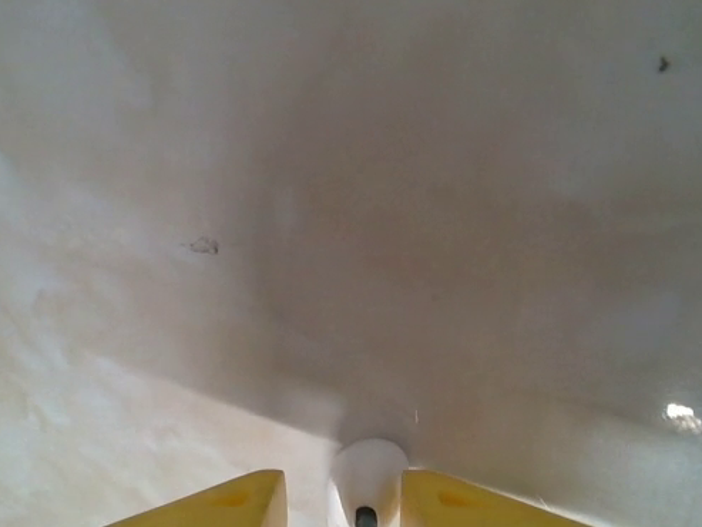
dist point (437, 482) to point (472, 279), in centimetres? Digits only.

3.1

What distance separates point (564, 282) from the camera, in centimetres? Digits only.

8.2

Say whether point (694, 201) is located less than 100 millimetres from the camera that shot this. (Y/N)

Y.

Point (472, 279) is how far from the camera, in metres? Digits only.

0.086

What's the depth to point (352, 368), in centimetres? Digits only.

9.7

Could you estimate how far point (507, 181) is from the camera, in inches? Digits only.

3.1

